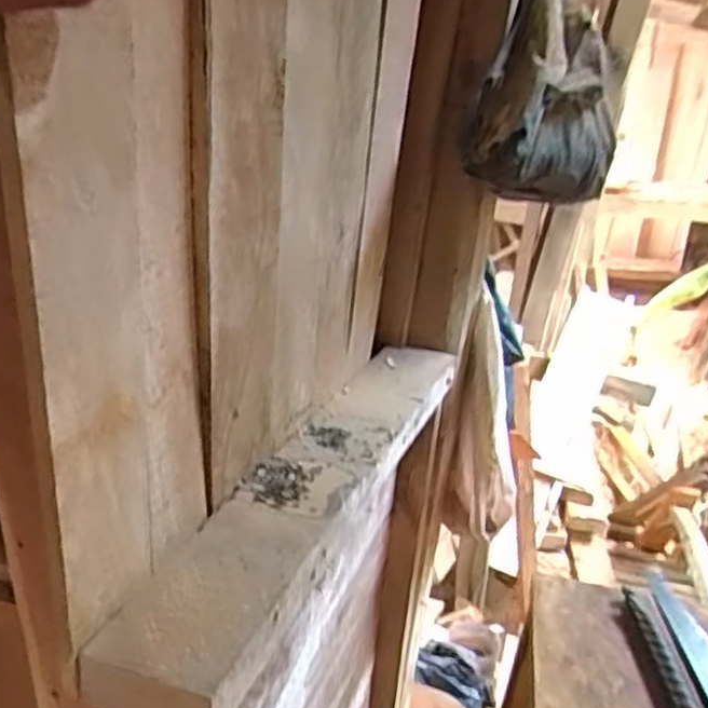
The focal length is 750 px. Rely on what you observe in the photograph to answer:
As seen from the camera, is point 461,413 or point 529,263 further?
point 529,263

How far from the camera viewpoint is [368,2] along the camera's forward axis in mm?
674

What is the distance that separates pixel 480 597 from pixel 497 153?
185.5 cm

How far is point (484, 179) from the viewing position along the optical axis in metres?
0.81

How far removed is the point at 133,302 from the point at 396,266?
555 mm

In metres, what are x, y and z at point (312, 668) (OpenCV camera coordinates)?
(-0.047, 0.357, 0.826)

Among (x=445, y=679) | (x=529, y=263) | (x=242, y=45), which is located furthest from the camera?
(x=529, y=263)

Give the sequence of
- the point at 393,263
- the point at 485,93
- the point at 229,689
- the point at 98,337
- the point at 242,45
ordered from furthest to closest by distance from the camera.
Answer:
1. the point at 393,263
2. the point at 485,93
3. the point at 242,45
4. the point at 229,689
5. the point at 98,337

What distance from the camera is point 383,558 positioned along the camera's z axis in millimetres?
1082

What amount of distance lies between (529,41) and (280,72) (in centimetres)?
31.7

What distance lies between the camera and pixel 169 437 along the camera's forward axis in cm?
52.2

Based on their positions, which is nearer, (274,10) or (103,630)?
(103,630)

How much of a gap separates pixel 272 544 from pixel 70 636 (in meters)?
0.17

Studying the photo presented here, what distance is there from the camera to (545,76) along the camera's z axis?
30.33 inches

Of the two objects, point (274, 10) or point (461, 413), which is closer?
point (274, 10)

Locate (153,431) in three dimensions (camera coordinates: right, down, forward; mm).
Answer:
(-135, 52, 494)

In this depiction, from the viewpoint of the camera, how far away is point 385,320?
39.36 inches

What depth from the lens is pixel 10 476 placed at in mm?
476

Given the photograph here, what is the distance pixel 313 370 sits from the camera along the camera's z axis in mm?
748

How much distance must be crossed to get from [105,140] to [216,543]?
315 mm

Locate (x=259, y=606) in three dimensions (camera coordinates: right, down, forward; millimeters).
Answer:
(-65, 172, 498)

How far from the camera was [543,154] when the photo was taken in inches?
31.92

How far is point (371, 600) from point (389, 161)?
2.026 ft
